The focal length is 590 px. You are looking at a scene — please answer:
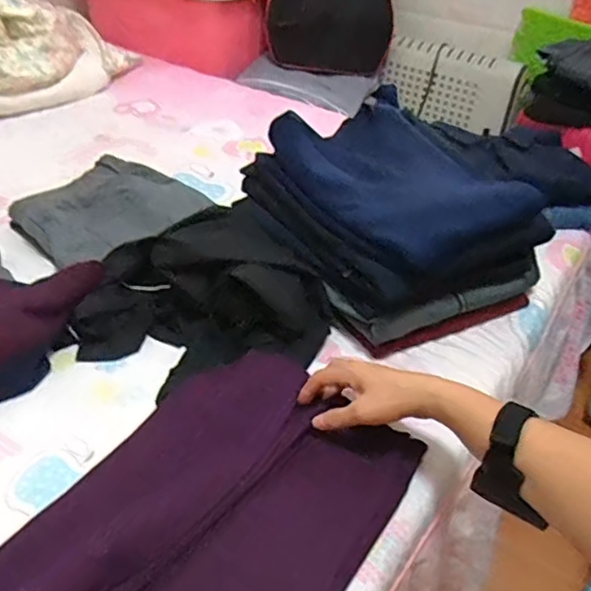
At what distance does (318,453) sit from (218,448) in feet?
0.315

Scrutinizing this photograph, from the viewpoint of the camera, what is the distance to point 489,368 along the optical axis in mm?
702

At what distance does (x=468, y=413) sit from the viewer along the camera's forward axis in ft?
1.611

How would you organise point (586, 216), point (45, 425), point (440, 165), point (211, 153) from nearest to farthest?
point (45, 425), point (440, 165), point (586, 216), point (211, 153)

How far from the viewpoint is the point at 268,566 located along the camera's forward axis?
1.573 feet

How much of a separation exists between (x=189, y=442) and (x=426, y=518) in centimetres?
23.5

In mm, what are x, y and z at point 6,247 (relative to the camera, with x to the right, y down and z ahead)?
(-425, -70, 868)

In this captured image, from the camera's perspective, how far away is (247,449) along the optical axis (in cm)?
56.3

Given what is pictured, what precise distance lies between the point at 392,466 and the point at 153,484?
223 mm

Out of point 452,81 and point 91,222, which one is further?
point 452,81

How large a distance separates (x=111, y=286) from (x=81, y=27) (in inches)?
37.39

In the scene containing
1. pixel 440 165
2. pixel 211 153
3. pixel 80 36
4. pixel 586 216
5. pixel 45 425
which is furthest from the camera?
pixel 80 36

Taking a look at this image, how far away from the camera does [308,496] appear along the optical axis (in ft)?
1.730

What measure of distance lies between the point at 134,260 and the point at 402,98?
1.154 metres

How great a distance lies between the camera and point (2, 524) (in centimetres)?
52.4

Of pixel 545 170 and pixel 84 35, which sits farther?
pixel 84 35

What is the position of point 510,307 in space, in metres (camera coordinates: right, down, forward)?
(0.283, 0.016, 0.778)

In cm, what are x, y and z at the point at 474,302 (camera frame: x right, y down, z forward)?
(22.1, 0.9, 72.6)

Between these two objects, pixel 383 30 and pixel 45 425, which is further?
pixel 383 30

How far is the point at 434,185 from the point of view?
739 mm

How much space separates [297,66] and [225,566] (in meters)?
1.459

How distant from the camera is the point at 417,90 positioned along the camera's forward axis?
63.45 inches

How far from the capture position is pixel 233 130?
1231 millimetres
